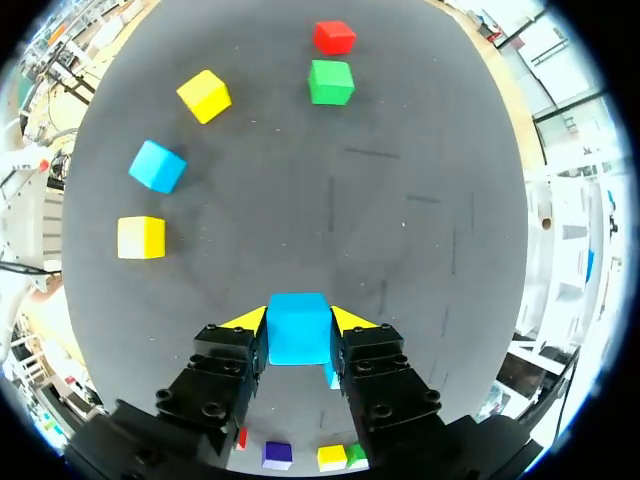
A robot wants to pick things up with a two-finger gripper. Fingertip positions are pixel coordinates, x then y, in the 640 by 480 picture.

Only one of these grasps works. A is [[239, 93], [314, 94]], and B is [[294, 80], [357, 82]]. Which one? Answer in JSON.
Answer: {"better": "B", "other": "finger_hits_object"}

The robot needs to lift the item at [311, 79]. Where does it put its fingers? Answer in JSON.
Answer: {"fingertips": [[297, 86], [357, 89]]}

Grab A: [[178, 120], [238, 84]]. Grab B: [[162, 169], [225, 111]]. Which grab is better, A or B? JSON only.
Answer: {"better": "A", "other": "slips"}

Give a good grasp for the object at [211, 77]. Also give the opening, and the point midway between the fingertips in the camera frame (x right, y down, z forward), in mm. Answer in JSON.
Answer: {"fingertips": [[182, 120], [234, 84]], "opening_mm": 55, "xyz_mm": [-85, -113, 140]}

